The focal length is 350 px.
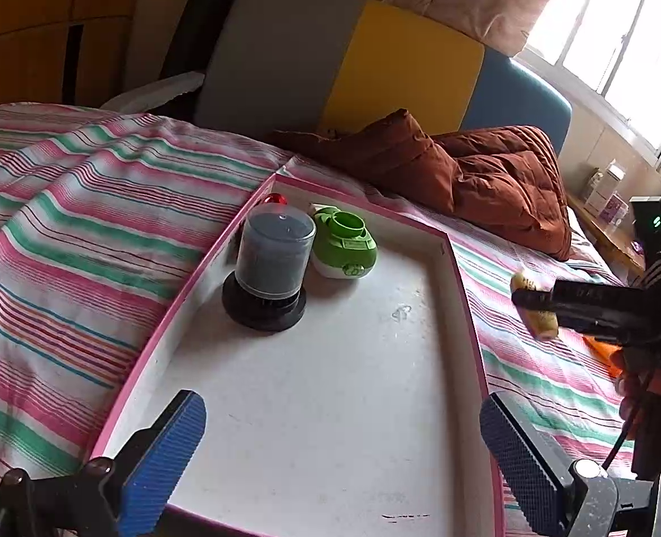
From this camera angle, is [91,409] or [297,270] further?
[297,270]

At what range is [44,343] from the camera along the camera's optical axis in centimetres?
15.5

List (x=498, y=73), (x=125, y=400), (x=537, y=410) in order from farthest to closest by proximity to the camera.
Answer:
(x=498, y=73)
(x=537, y=410)
(x=125, y=400)

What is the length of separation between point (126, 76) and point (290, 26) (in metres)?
0.775

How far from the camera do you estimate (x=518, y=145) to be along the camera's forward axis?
63.4 centimetres

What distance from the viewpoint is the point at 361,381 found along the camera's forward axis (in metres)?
0.207

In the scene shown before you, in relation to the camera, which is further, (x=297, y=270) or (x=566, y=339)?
(x=566, y=339)

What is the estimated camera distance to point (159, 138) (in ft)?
1.283

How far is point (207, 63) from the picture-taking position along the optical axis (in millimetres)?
879

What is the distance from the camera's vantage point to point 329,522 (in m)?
0.132

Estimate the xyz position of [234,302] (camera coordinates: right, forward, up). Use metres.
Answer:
(-0.060, 0.209, -0.021)

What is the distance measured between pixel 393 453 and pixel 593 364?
328mm

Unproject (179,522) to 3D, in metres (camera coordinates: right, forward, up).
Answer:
(-0.068, 0.112, -0.110)

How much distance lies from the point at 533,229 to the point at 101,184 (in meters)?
0.593

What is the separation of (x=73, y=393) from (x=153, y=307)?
0.080 metres

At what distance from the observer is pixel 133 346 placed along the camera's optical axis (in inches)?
7.09

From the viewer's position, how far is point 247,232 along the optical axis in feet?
0.622

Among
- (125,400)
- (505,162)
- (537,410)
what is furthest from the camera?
(505,162)

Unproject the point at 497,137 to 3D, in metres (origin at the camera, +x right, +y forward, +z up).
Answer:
(0.360, 0.662, 0.293)

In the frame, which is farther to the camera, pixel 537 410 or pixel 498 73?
pixel 498 73

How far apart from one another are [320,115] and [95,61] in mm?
853

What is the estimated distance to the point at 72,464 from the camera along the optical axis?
0.111 meters

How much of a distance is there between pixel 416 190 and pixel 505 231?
167 millimetres
